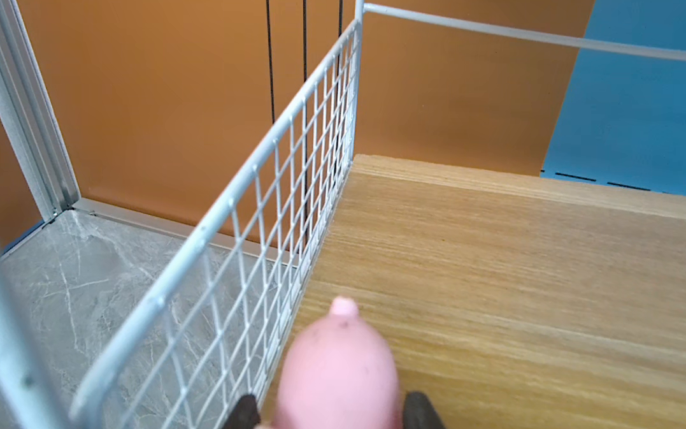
Operator: Camera-to-point column 681, row 186 range (cm)? Leave out the unit.
Robot: 38.5
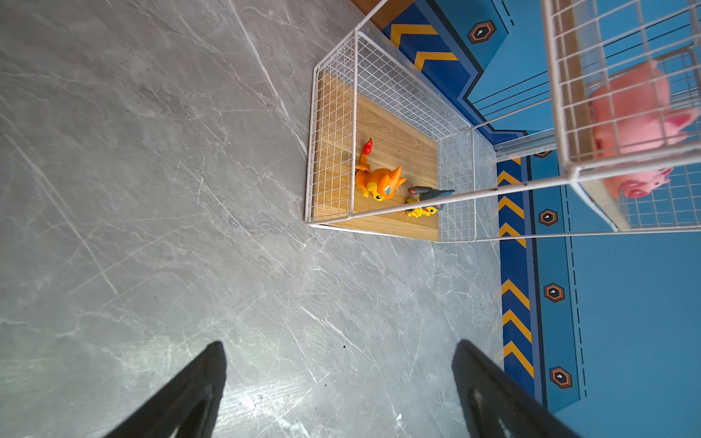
Operator: Camera-to-point column 418, row 366 range (cm)? Leave out the unit.
Robot: 42.1
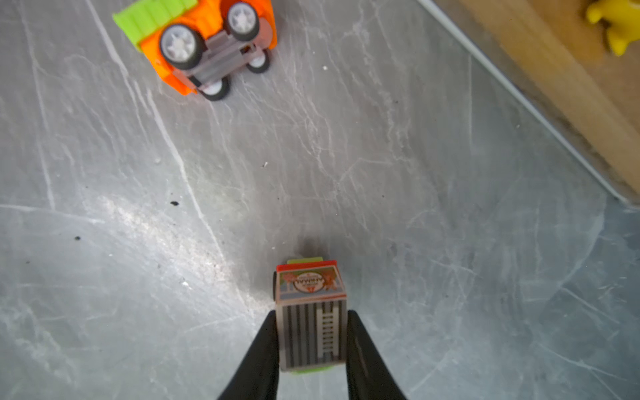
Operator: Camera-to-point column 473, row 229 range (cm)? Leave out the unit.
Robot: 13.3
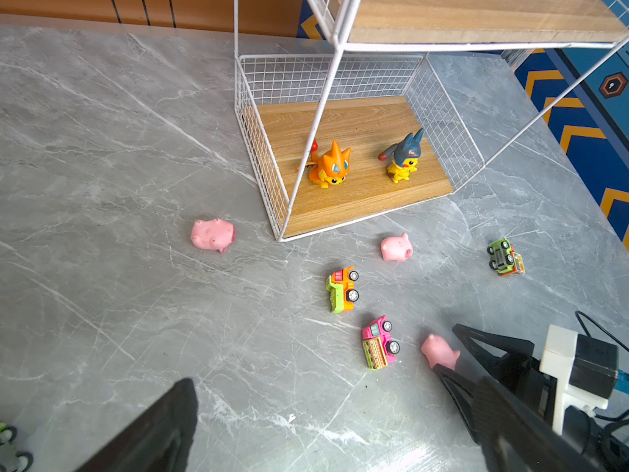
Operator: Camera-to-point column 251, row 425 range (cm)? Leave out the unit.
Robot: 28.2
